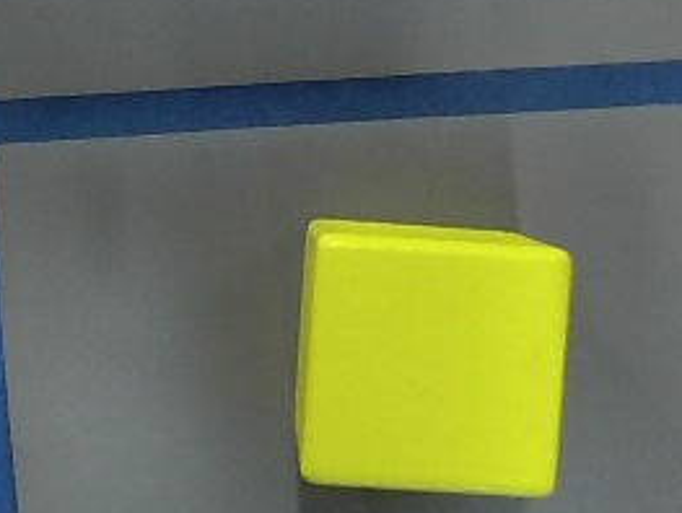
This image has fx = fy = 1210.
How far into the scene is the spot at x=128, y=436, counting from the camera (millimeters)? Roughly 292 mm.
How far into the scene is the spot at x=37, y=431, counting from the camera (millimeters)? Roughly 291 mm.
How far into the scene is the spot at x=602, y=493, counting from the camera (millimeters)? Roughly 299 mm.
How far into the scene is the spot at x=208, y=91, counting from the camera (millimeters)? Roughly 282 mm.
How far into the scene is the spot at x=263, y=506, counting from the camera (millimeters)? Roughly 296 mm.
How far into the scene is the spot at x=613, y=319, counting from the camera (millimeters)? Roughly 294 mm.
